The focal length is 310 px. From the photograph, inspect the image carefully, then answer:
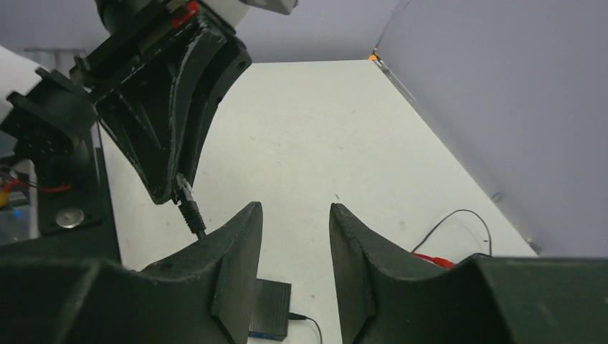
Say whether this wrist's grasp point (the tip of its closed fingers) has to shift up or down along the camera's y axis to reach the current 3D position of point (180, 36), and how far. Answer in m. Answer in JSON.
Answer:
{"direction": "up", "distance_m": 0.099}

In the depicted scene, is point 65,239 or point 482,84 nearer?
point 65,239

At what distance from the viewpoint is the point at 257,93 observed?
0.674m

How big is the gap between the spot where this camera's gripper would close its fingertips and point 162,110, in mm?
120

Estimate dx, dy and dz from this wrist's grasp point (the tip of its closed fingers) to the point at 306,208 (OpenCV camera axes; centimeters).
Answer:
(1.1, 4.4, 37.8)

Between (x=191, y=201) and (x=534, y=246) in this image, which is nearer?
(x=191, y=201)

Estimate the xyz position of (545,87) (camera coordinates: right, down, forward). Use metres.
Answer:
(0.457, -0.157, 0.576)

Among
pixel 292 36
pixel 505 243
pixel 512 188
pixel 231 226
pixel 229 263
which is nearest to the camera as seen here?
pixel 229 263

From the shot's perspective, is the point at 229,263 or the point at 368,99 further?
the point at 368,99

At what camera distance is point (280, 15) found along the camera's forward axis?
71.8 cm

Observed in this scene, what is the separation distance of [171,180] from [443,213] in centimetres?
54.9

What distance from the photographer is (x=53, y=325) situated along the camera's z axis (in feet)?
0.096

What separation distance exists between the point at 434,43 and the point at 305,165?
1.579 feet

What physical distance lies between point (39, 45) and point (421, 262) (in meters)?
0.744

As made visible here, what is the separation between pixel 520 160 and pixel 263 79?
1.893 ft

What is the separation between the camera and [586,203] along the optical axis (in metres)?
0.555

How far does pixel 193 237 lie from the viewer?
442 millimetres

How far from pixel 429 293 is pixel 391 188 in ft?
1.941

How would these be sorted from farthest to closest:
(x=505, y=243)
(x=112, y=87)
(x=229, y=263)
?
(x=505, y=243), (x=112, y=87), (x=229, y=263)

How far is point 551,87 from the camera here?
56.8cm

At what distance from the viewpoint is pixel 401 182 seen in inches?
24.89

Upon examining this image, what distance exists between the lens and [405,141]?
0.719 m

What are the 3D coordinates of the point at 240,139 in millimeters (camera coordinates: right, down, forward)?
(-114, -60, 580)

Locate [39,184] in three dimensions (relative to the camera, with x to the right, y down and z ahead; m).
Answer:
(-0.353, 0.017, 0.414)

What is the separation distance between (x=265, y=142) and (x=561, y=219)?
59.1 centimetres

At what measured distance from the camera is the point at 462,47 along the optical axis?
704 mm

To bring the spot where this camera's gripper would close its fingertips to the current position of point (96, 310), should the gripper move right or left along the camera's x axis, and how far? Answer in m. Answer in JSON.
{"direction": "left", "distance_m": 0.019}
